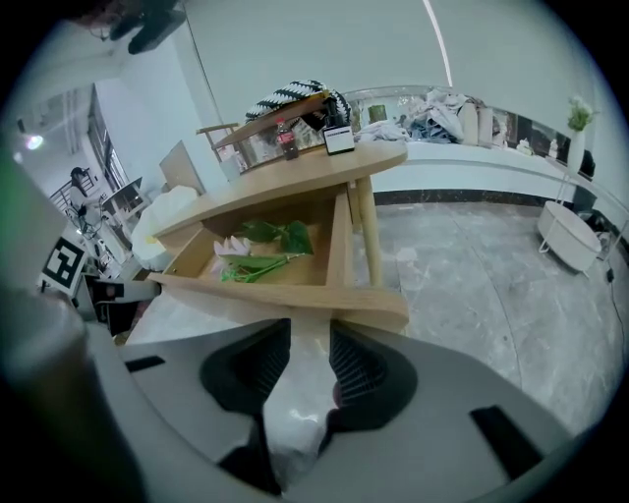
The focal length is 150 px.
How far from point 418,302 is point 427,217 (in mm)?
575

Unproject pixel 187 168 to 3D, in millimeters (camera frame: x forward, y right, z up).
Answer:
(1104, -1228, 787)

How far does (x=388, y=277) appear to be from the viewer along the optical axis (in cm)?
54.4

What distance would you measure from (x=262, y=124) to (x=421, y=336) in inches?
42.79

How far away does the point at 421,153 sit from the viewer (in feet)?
2.212

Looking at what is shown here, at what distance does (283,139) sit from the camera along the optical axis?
1.553ft

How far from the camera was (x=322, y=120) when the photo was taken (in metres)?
0.706

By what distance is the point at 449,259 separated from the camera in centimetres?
49.8

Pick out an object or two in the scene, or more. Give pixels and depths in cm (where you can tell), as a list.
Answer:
- white pouf (571,236)
- drawer (286,300)
- table leg (365,230): 31.6 cm

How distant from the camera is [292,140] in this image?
1.587ft

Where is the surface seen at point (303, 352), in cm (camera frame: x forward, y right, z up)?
(42.7, -2.9, -33.9)

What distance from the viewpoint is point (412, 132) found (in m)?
0.773

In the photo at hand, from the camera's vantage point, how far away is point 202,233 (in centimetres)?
31.4

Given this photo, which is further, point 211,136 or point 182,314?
point 211,136

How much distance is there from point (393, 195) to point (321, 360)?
1009 mm

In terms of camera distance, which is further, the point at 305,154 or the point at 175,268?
the point at 305,154

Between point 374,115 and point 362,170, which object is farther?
point 374,115

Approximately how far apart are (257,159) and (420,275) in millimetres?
1437
